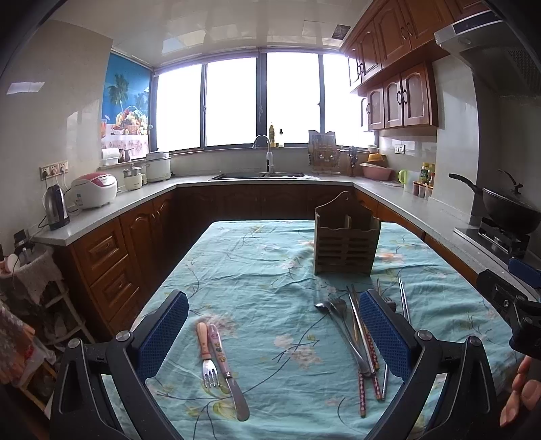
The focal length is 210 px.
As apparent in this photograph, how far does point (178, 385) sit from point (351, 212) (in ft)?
1.70

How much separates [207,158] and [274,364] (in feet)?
7.33

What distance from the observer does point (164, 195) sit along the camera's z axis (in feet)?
5.05

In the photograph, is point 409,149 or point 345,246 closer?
point 345,246

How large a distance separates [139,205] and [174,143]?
1385mm

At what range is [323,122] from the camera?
2018 mm

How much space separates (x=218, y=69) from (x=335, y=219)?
231.2 centimetres

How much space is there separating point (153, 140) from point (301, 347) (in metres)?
2.78

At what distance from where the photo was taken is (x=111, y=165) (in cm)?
142.5

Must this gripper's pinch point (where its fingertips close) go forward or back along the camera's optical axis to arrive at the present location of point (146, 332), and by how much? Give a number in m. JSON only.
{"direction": "back", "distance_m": 0.062}

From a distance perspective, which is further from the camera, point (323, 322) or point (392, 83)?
point (392, 83)

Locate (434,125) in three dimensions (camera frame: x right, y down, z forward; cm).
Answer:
(100.8, -66.2, 89.6)

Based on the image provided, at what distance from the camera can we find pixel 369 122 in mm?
1828

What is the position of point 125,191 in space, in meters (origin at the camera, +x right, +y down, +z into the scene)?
(-1.336, -0.369, 1.559)

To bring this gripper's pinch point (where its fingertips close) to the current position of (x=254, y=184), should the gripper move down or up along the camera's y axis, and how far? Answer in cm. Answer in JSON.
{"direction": "up", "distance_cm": 40.5}

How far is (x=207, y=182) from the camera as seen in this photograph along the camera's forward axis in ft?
5.44

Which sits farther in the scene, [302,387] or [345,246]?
[345,246]

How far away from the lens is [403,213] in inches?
37.20

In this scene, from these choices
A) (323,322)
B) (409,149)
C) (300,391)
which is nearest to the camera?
(300,391)

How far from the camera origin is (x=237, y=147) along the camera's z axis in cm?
208.3

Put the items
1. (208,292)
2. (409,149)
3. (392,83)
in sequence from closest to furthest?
(208,292) < (392,83) < (409,149)

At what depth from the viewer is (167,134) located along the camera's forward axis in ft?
7.17

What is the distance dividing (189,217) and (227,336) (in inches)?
64.55

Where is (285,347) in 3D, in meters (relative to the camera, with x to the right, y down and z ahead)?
(0.020, 0.172, 0.283)

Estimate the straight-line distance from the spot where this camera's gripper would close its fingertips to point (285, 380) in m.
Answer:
0.19

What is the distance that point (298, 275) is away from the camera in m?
0.50

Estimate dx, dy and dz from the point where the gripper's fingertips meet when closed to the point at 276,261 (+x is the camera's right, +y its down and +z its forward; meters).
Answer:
(0.010, 0.043, 0.439)
